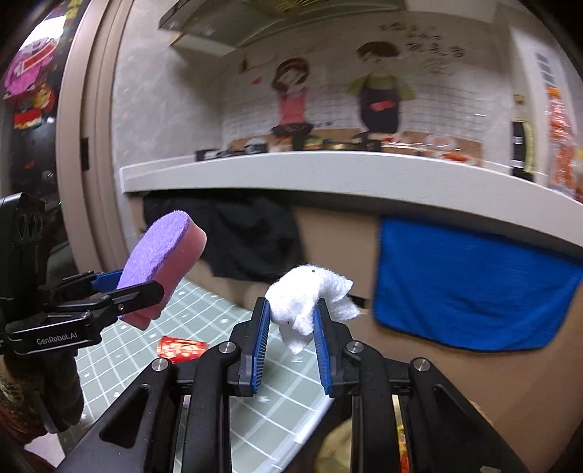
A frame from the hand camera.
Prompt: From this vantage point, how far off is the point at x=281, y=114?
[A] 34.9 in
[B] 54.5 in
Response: [A] 34.9 in

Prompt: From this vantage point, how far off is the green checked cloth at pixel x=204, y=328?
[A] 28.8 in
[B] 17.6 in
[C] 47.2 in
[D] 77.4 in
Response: [B] 17.6 in

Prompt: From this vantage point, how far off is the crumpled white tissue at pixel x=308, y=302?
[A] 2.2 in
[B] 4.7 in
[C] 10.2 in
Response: [B] 4.7 in

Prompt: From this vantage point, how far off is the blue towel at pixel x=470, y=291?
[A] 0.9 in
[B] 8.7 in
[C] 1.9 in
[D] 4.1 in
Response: [B] 8.7 in

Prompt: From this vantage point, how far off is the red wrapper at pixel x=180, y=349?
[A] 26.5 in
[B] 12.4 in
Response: [B] 12.4 in

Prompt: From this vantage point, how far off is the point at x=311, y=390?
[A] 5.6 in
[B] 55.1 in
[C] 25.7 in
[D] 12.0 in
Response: [D] 12.0 in

